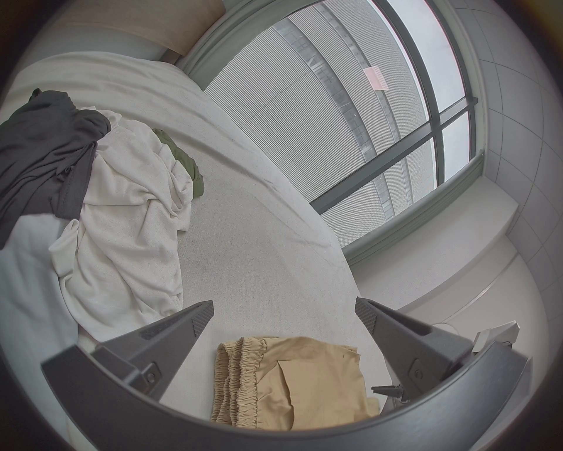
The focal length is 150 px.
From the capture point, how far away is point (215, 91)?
0.764 m

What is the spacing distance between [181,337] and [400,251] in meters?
2.264

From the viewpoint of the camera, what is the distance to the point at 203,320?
0.248 feet

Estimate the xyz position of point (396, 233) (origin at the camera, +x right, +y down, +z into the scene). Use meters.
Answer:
(1.447, 0.094, 1.617)

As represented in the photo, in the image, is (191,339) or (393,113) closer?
(191,339)

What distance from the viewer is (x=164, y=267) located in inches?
5.36

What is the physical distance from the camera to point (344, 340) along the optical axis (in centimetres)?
40.4

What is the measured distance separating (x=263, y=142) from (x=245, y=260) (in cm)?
102.6

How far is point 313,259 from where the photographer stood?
59.1 centimetres

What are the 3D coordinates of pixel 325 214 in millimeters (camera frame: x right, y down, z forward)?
(455, -114, 1501)

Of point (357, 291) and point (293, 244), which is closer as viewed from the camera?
point (293, 244)

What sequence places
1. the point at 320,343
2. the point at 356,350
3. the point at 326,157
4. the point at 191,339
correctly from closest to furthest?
the point at 191,339 → the point at 320,343 → the point at 356,350 → the point at 326,157

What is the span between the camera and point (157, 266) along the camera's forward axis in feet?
0.422

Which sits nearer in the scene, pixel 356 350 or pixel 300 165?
pixel 356 350

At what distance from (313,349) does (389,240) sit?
1944mm

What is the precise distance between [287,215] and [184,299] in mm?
506

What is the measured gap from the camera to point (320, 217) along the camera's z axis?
134.9cm

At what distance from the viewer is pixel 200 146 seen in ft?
1.143

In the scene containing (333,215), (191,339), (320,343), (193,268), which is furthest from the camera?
(333,215)

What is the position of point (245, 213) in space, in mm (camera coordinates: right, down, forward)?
(-88, -30, 373)

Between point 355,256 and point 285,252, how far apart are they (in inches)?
67.07

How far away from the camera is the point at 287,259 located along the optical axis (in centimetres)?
41.7

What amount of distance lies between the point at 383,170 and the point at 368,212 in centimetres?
49.8
